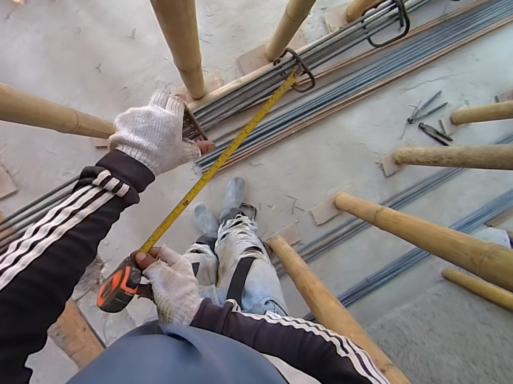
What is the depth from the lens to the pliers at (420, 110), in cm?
139.7
